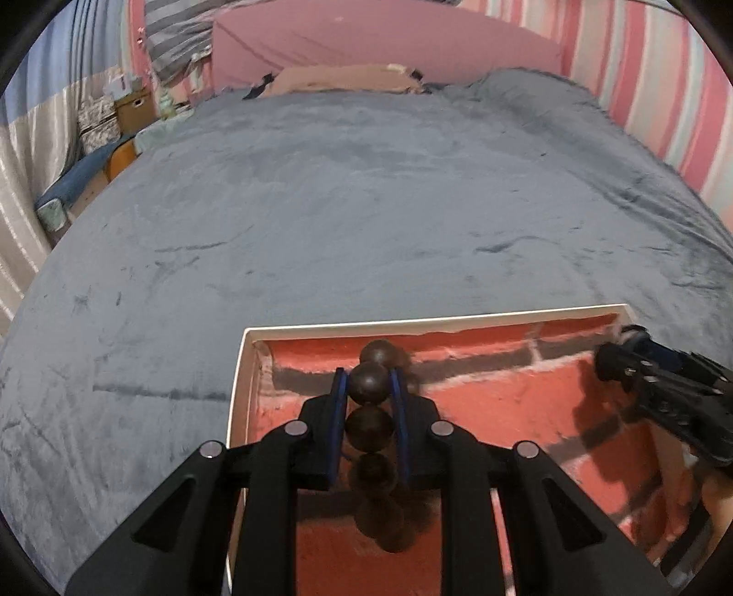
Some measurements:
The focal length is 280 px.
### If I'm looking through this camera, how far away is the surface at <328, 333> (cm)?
17.0 centimeters.

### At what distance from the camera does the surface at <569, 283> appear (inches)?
9.8 inches.

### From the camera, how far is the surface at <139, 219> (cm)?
29.9 centimeters.

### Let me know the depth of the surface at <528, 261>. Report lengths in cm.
26.4 centimeters.

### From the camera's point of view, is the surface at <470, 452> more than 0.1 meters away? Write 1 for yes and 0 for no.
0

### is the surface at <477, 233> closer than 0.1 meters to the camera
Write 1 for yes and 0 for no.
0

